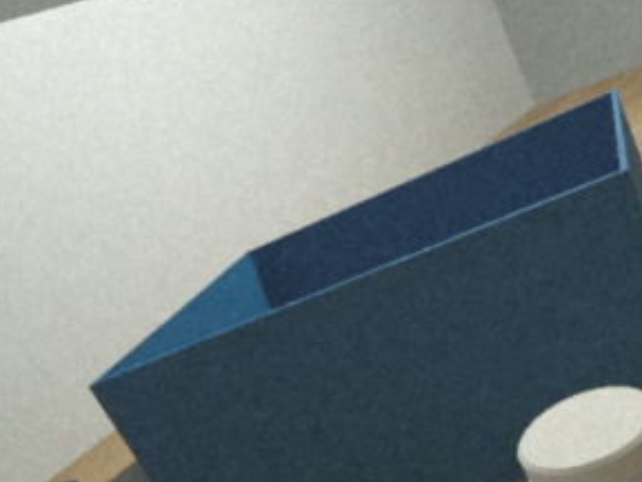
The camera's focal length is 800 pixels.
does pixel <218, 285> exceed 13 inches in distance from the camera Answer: Yep.
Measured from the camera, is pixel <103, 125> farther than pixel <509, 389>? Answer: Yep.
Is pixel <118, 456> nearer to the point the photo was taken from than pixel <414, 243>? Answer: Nope.
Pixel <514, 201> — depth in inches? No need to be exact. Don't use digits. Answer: Thirty inches.
